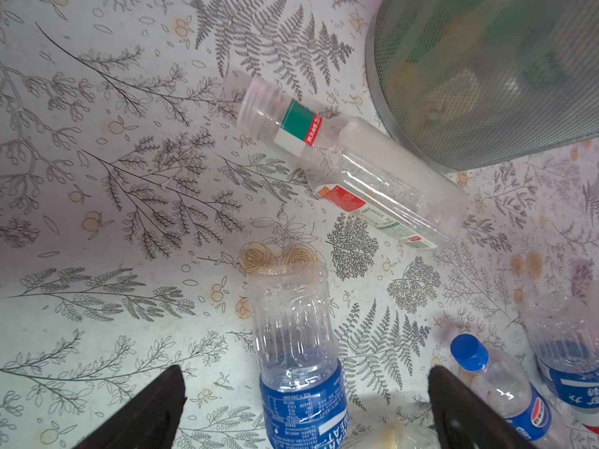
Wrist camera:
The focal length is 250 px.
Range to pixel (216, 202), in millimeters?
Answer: Close to 215mm.
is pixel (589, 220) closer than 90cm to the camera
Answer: yep
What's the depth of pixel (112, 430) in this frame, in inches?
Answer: 2.6in.
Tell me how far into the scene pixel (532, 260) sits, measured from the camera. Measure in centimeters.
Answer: Roughly 34.0cm.
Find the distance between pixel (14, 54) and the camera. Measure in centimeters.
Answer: I'd estimate 18.3cm.
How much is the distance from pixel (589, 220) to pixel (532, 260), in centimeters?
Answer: Around 17.0cm, point to point.
